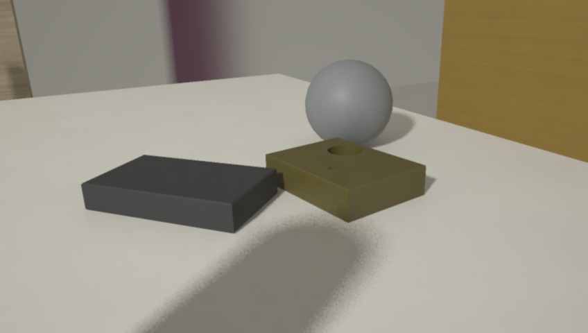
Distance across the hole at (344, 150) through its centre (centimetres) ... 2.2
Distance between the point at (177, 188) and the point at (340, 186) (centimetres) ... 8.6
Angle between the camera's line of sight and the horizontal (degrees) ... 19
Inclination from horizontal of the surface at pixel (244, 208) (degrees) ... 90
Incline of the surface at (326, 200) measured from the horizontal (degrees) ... 90
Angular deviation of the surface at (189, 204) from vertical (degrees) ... 0
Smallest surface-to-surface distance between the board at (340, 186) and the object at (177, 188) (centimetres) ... 0.6
